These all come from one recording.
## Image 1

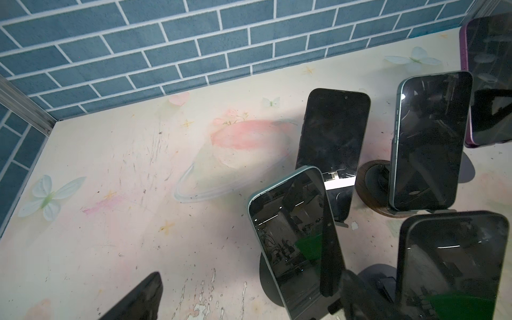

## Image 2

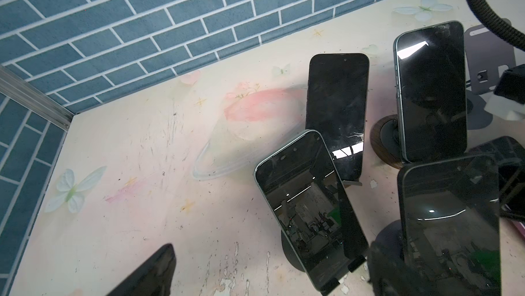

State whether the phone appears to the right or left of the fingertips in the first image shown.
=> right
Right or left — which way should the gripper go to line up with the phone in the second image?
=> right
